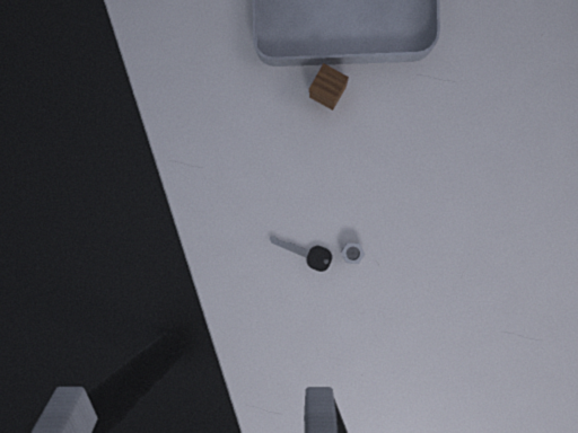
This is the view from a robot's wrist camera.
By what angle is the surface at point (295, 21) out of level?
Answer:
about 0°
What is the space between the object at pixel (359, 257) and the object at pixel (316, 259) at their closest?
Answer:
about 7 mm
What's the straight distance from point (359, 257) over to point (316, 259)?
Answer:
about 34 mm
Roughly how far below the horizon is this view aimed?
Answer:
about 86°
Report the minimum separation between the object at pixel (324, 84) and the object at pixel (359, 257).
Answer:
about 106 mm
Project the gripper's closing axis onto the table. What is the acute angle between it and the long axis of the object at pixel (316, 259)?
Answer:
about 22°
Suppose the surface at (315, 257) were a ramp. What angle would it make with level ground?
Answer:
about 0°
